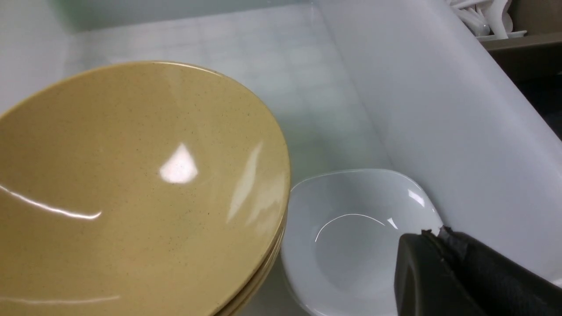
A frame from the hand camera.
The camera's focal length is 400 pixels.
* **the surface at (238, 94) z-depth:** 29.7 cm
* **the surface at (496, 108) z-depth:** 25.1 cm
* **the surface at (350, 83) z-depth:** 46.7 cm
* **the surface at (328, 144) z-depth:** 41.2 cm
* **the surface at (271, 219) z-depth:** 24.0 cm
